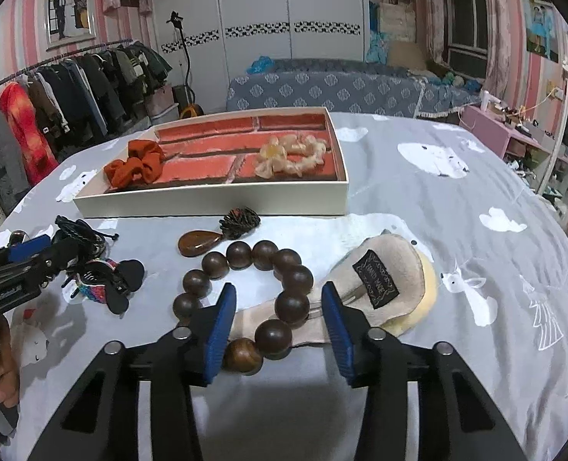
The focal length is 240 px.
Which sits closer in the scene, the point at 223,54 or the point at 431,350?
the point at 431,350

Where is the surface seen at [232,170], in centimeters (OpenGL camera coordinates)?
(-6.1, 7.2, -27.5)

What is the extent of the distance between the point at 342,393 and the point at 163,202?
216mm

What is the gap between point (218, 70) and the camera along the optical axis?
2724 mm

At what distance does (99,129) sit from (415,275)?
6.504ft

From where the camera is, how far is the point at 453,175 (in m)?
0.241

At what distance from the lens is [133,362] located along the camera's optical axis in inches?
2.29

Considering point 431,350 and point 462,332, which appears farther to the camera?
point 462,332

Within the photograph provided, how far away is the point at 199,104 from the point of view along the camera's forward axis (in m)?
3.034

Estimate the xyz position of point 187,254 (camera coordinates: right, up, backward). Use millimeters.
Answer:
(-78, -20, -182)

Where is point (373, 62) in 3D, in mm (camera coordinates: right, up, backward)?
(1270, 2321, -2532)

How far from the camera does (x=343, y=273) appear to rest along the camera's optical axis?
0.443 feet

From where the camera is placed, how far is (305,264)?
0.169 metres

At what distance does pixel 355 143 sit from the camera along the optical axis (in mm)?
303

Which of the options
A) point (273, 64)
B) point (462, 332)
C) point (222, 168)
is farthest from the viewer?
point (273, 64)

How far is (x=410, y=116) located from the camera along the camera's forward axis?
1.312 metres

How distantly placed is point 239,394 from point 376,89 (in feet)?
5.244

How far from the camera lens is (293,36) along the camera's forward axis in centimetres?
241.0

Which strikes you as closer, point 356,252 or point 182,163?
point 356,252

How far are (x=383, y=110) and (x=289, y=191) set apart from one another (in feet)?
4.890

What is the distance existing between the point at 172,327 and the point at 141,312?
0.100ft

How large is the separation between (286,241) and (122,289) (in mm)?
135

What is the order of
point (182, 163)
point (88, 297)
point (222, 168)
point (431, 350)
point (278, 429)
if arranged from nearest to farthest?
point (431, 350) → point (278, 429) → point (88, 297) → point (222, 168) → point (182, 163)
